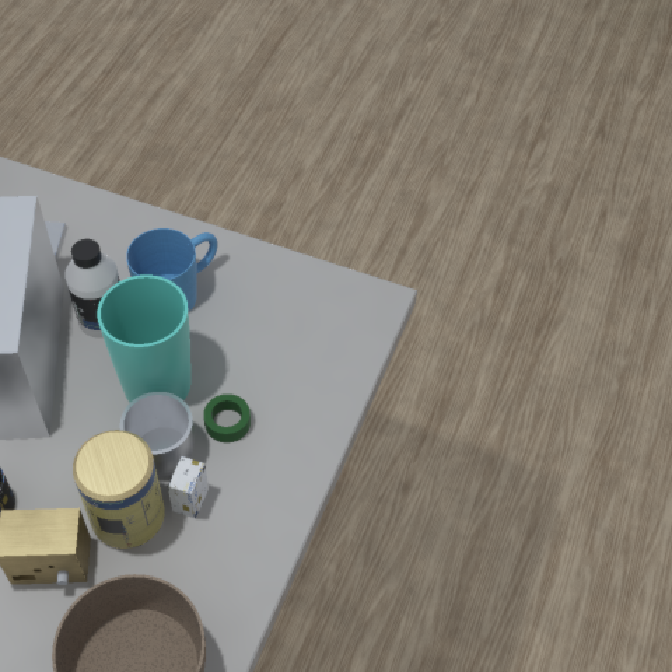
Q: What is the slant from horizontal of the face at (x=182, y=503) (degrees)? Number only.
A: 90
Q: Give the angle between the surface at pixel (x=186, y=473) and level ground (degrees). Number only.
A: 0
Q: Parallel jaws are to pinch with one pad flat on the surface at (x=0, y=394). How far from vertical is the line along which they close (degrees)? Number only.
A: 90
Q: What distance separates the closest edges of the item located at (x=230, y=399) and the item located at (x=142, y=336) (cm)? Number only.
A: 3
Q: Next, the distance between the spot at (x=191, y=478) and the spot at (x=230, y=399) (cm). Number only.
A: 12
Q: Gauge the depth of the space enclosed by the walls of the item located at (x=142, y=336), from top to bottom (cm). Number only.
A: 13
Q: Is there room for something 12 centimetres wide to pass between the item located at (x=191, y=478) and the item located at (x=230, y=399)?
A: No.
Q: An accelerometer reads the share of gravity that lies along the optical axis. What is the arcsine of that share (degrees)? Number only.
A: 54
